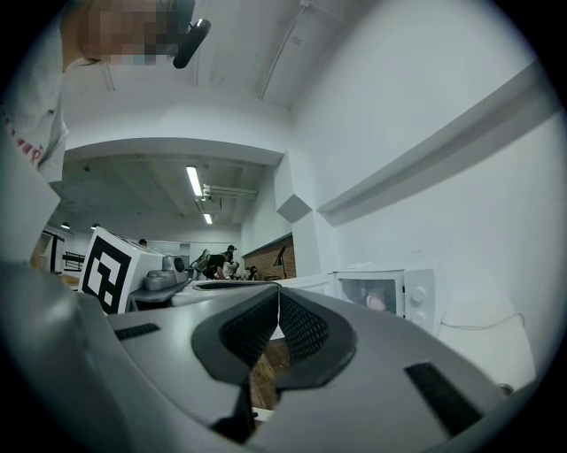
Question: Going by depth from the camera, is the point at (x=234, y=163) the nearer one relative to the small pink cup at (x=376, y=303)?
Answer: no

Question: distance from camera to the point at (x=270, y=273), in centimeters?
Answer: 258.2 centimeters

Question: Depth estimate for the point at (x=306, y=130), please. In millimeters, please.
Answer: 1229 millimeters

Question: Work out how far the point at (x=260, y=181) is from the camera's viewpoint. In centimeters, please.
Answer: 321.4 centimeters

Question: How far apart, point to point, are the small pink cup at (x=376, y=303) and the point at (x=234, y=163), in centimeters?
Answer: 299.6 centimeters

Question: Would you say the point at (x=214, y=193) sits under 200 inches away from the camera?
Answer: yes

